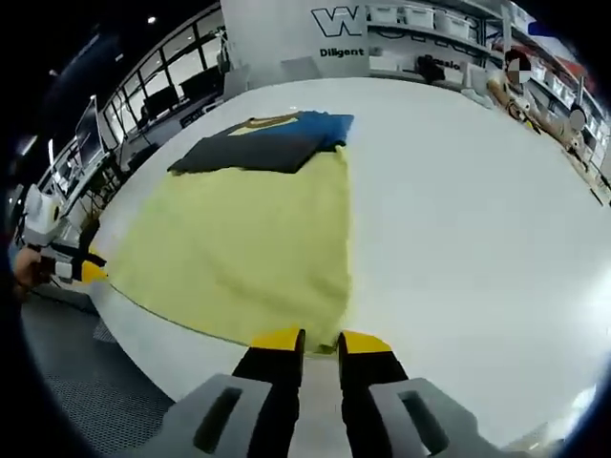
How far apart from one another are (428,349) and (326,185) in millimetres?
177

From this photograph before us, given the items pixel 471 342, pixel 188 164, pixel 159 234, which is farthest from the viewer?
pixel 188 164

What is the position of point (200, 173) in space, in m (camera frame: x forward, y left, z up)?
(0.280, 0.191, 0.108)

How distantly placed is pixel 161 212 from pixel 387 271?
0.996 feet

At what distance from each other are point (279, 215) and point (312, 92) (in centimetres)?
59.6

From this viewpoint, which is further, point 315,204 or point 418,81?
point 418,81

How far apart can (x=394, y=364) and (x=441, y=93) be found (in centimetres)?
94.7

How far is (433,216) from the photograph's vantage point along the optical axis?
0.536 ft

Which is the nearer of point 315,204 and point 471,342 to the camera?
point 471,342

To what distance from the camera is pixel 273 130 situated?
331 millimetres

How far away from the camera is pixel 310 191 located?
20.4cm

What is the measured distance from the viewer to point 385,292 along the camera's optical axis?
129 millimetres

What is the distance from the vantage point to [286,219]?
0.18 meters

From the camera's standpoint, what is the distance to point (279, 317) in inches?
5.02

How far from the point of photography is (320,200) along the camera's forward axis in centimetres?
19.3

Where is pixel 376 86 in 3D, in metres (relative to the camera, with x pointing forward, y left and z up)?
(0.569, -0.224, 0.570)

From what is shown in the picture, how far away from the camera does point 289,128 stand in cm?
32.4
